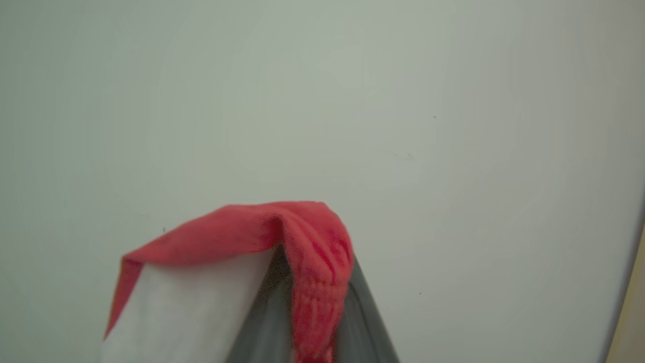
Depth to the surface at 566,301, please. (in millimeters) 632 millimeters.
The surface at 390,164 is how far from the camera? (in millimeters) 557 millimeters.
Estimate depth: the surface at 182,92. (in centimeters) 45.8 centimeters.
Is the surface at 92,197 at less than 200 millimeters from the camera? No.
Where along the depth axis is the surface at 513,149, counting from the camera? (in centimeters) 62.0 centimeters.
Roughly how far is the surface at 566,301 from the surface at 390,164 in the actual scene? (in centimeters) 57.3 centimeters.
